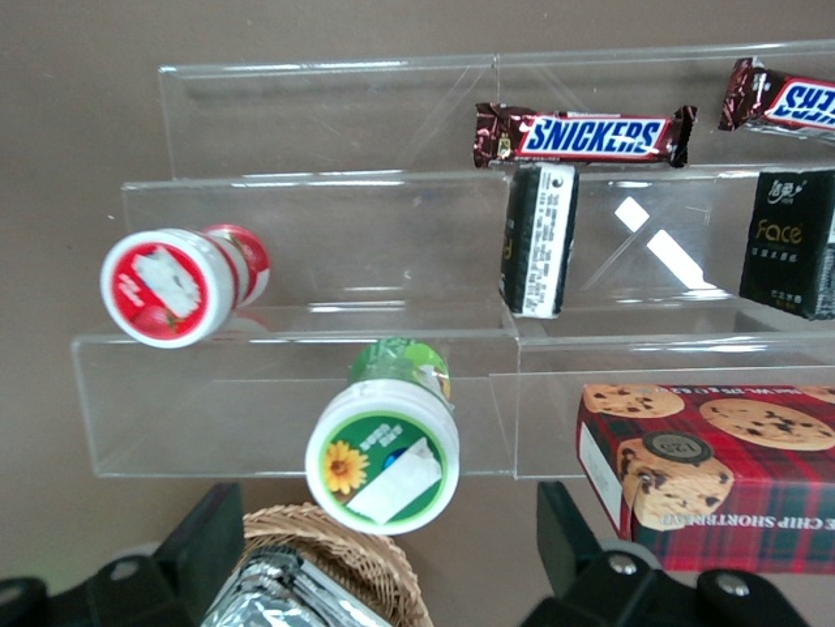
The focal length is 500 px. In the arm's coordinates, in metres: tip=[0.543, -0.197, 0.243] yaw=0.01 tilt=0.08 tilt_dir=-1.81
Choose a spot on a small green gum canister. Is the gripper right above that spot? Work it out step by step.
Small green gum canister: pixel (386, 443)
Where the gripper would land: (396, 456)
Offset right in the image ≈ -0.003 m
Offset up in the image ≈ 0.004 m
Image right, in the arm's axes = (cos(yaw), sin(yaw)) = (cos(0.01), sin(0.01)) = (1.000, 0.010)
Image up, in the arm's axes = (-sin(yaw), cos(yaw)) = (-0.010, 1.000)
Move = offset right · image right + offset up · image up = -0.003 · (1.000, 0.010) + 0.004 · (-0.010, 1.000) = (-0.003, 0.004) m
New position = tip + move = (0.543, -0.197) + (-0.003, 0.004) = (0.540, -0.193) m
Length of the move = √((-0.003)² + 0.004²) = 0.005 m
Lined up (within 0.02 m)? 0.005 < 0.02, so yes
